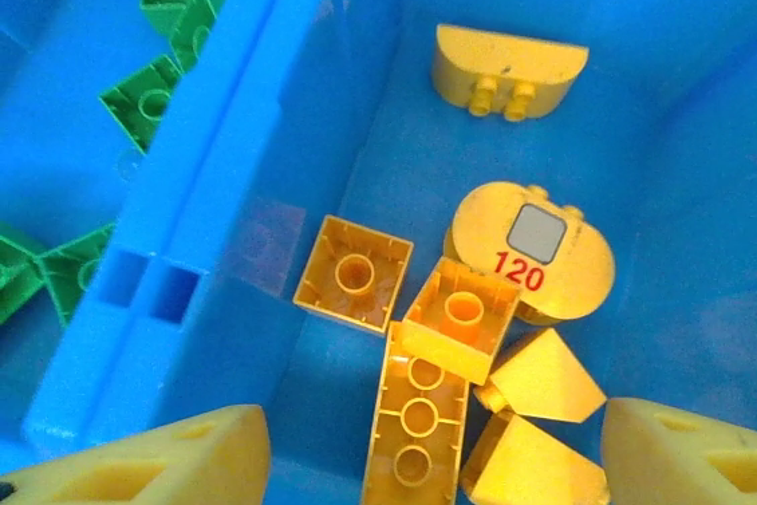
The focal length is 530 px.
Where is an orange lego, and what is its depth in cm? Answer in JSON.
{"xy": [353, 276], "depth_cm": 18.6}
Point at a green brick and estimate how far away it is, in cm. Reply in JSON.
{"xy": [67, 268], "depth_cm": 18.8}
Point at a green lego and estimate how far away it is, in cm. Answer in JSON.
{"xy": [138, 102], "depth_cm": 20.9}
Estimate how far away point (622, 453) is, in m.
0.085
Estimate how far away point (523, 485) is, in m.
0.172
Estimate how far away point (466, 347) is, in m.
0.165
